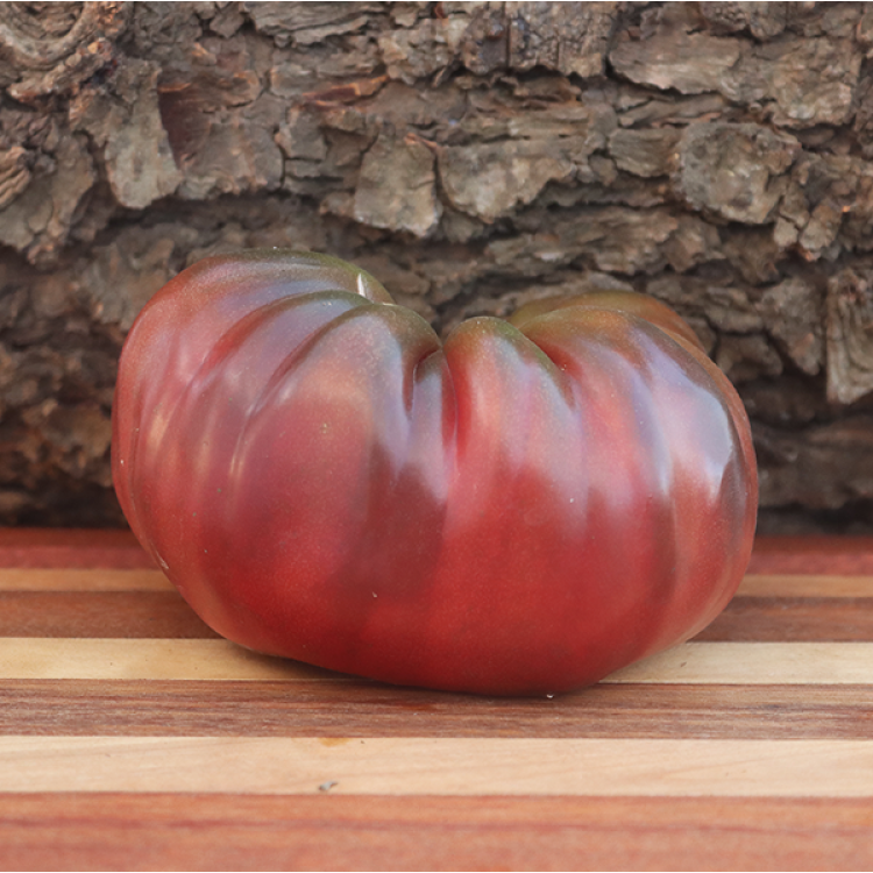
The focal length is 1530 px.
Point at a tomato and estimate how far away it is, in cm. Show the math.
Pixel: (430, 474)
Edges: (113, 423), (751, 530)
Size in pixels = sqrt((751 - 113)^2 + (530 - 423)^2) = 647 px
Actual size ≈ 11.8 cm
Distance from the camera = focal length * actual size / size in pixels = 1530 * 11.8 / 647 = 27.9 cm
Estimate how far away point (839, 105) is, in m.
0.350
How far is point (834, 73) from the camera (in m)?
0.350
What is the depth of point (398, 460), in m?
0.273
